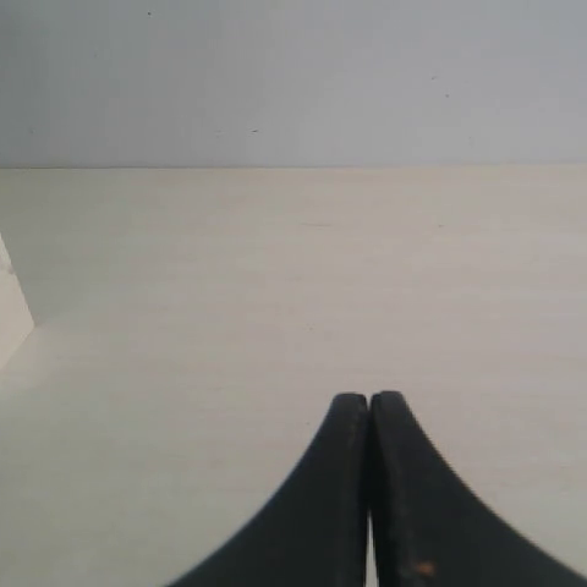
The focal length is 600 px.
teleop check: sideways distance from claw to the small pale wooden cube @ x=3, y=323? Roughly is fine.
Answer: My estimate is 24 centimeters to the left.
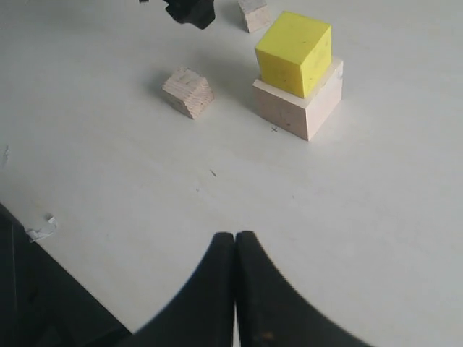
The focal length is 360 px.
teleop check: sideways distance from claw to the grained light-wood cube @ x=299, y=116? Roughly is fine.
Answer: My estimate is 9 centimeters to the right.
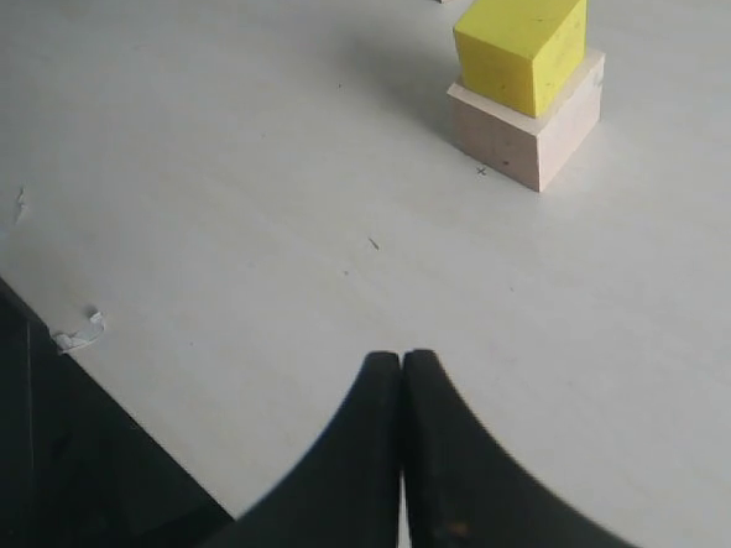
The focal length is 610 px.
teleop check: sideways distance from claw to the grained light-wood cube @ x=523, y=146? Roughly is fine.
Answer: My estimate is 9 centimeters to the right.
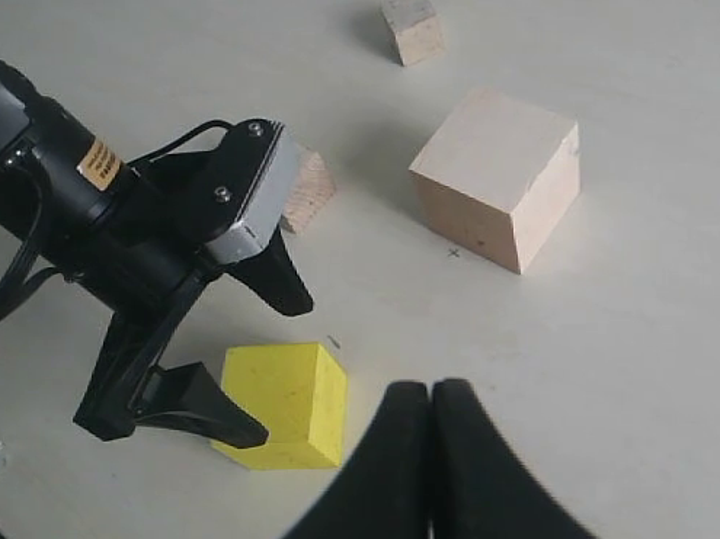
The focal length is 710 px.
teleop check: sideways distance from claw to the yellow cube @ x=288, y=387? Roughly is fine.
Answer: My estimate is 8 centimeters to the left.
